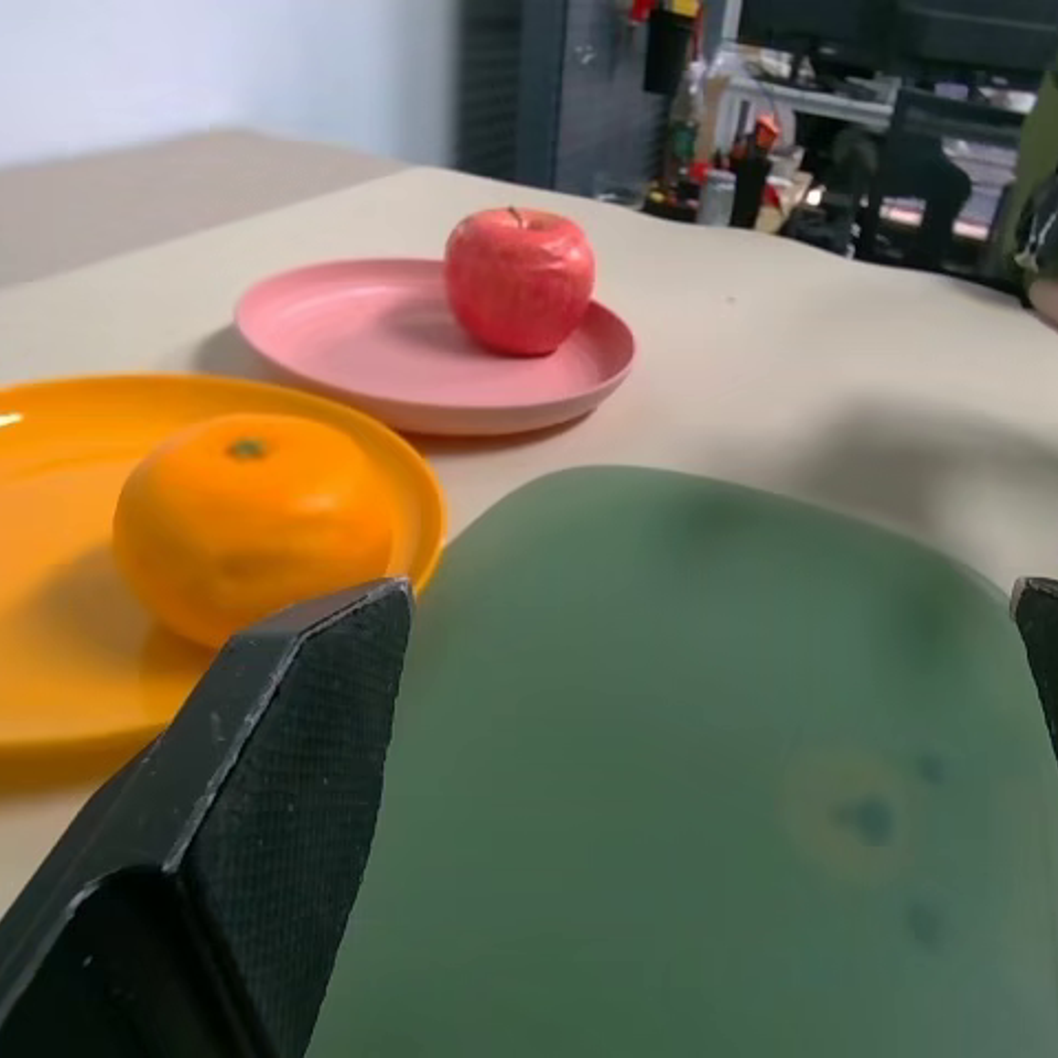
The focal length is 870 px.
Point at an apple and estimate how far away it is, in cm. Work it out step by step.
Location: (516, 270)
Opposite edges: (446, 282), (594, 282)
Apparent span = 594 - 446 = 148 px
Real span ≈ 7.6 cm
Depth = focal length * real span / apparent span = 870 * 7.6 / 148 = 44.7 cm
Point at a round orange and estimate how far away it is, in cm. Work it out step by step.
Location: (252, 516)
Opposite edges: (122, 570), (370, 465)
Apparent span = sqrt((370 - 122)^2 + (570 - 465)^2) = 269 px
Real span ≈ 7.1 cm
Depth = focal length * real span / apparent span = 870 * 7.1 / 269 = 23.0 cm
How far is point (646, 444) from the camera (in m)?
0.40
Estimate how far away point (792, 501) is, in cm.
37.3
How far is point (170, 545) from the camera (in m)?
0.22
